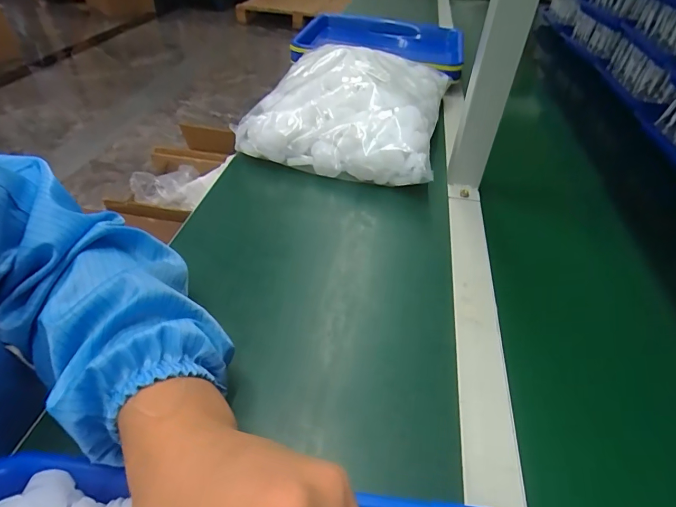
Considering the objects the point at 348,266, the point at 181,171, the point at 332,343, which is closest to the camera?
the point at 332,343

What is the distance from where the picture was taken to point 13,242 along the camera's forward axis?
0.262m

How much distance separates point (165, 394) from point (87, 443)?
50mm

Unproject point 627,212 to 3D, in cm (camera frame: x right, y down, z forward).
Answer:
(49.7, -7.1, 68.9)

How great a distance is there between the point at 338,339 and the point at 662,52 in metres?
0.842

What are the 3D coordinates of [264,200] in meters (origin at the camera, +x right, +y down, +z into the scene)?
(-0.092, -0.066, 0.502)

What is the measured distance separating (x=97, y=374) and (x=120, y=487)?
0.082 metres

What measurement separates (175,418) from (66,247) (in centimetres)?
15.4

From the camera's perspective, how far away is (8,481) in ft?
0.753

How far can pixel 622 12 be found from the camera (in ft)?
2.998

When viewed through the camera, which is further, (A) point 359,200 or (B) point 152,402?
(A) point 359,200

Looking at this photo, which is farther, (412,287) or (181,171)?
(181,171)

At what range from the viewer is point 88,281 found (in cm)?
26.8

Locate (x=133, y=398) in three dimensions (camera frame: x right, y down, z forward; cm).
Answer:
(-10.6, 7.5, 20.8)

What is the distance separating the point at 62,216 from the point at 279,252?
0.202 meters

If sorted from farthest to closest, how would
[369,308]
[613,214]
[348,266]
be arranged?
[613,214], [348,266], [369,308]

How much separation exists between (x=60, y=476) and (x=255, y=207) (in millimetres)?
320

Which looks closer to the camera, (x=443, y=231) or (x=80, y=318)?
(x=80, y=318)

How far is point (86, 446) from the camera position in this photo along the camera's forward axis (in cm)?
21.4

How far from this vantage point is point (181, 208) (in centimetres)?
80.9

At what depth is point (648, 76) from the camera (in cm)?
76.2

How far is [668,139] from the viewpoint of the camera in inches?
25.89

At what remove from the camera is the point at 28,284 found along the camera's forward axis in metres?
0.270
